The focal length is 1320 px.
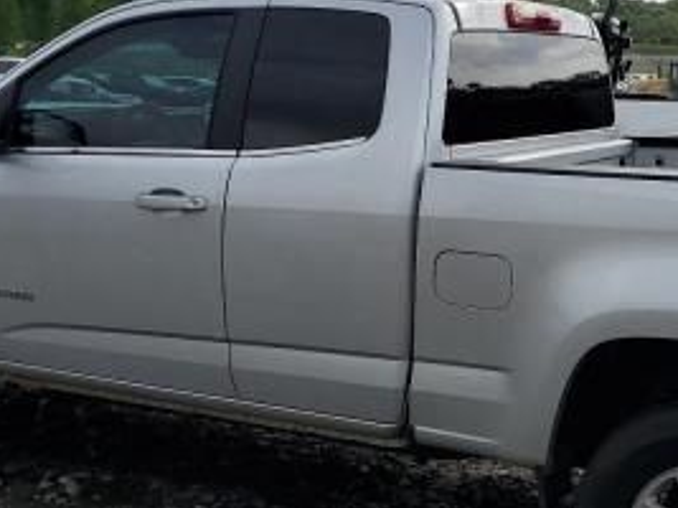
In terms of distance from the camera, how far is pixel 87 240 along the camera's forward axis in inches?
187

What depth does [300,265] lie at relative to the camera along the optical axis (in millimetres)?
4228

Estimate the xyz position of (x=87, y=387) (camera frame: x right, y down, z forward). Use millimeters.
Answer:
(-907, 489, 4927)

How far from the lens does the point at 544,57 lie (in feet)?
15.9

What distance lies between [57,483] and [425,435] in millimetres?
1899

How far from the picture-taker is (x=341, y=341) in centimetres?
420

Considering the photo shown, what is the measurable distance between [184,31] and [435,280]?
1.43 meters

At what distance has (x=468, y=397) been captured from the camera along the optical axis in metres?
3.96

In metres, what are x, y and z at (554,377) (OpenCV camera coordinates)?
(0.62, 0.35, 3.74)

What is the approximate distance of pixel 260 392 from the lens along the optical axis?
14.6 feet

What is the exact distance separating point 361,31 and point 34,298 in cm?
157

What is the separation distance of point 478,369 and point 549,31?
1.57 metres

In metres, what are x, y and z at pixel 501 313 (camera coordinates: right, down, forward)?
(0.48, 0.17, 3.85)

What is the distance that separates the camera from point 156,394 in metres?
4.74

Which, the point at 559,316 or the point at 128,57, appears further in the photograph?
the point at 128,57

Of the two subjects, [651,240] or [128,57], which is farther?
[128,57]

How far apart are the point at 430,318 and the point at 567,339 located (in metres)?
0.48

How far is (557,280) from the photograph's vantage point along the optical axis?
3.73 metres

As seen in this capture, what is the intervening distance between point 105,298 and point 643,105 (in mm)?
7567

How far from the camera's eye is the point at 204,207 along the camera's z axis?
4.44 meters

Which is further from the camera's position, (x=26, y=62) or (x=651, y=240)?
(x=26, y=62)
